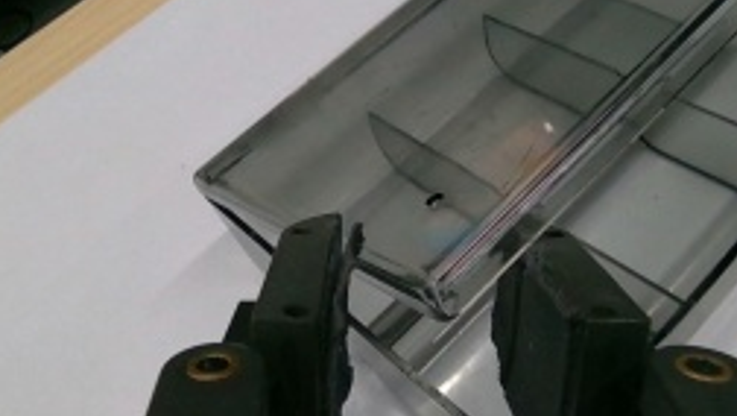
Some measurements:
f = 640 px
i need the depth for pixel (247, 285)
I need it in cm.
22.1

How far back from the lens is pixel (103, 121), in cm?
29.9

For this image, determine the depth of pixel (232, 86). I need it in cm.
29.2

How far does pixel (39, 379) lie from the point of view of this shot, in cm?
21.7

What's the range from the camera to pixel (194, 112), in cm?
28.7

